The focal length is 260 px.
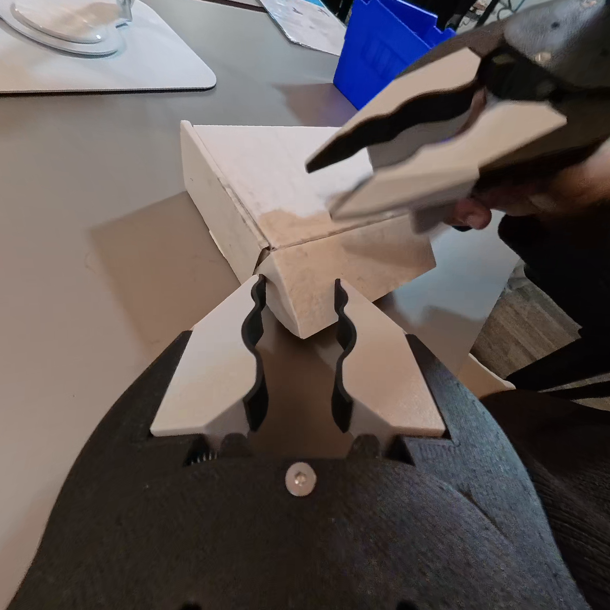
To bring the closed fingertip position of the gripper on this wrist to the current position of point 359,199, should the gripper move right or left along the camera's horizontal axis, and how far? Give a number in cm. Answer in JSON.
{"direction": "right", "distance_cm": 2.6}

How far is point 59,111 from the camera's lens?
19.4 cm

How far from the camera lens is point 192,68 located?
27.9cm

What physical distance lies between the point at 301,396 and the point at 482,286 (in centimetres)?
25.8

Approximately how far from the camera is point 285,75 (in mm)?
361

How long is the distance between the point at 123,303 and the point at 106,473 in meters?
0.121

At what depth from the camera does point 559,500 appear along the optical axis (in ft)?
0.542

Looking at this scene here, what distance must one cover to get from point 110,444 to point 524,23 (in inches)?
9.50

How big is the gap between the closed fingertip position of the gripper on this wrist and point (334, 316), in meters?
0.028

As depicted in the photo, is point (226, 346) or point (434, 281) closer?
point (226, 346)

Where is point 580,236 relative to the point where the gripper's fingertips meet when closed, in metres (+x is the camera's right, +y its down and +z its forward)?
(0.207, -0.037, 0.040)

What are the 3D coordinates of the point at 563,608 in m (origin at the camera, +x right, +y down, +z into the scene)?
(0.039, 0.046, 0.039)

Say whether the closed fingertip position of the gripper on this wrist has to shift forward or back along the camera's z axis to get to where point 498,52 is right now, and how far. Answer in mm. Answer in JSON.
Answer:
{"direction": "back", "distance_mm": 21}

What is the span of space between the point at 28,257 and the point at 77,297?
0.036 metres

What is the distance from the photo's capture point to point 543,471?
0.186 metres

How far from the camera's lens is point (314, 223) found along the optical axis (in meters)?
0.157

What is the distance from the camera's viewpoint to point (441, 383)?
7.5 cm

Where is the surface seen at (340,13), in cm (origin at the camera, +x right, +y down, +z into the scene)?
(32.4, -264.2, 232.0)

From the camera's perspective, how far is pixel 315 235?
6.01 inches

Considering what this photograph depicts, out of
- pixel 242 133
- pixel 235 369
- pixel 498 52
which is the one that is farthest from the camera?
pixel 242 133

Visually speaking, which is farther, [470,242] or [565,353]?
[565,353]

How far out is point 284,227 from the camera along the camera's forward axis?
5.81 inches

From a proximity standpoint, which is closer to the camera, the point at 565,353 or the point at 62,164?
the point at 62,164

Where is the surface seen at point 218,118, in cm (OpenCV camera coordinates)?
(-8.8, -19.0, 26.1)

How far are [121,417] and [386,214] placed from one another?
0.187 meters

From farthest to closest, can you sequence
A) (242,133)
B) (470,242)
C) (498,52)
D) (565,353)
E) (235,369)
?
(565,353)
(470,242)
(242,133)
(498,52)
(235,369)
